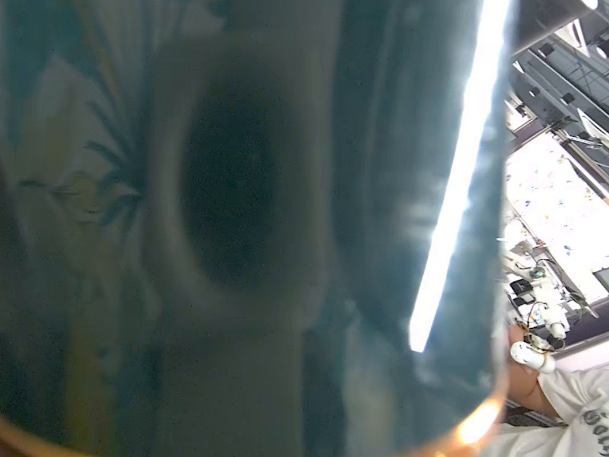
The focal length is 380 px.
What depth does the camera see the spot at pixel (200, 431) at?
Around 5.6 centimeters
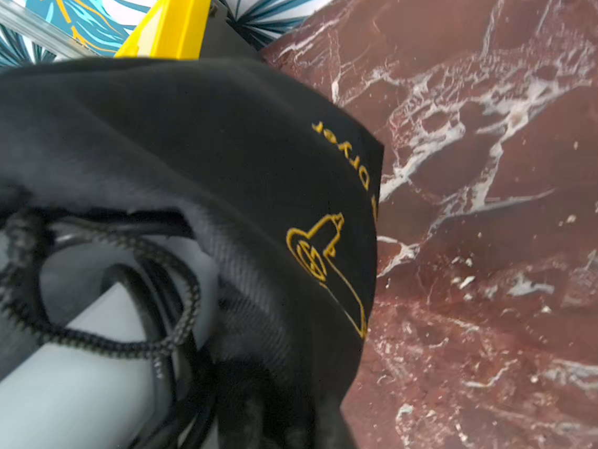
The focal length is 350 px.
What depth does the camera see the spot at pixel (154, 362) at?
Around 8.2 centimeters
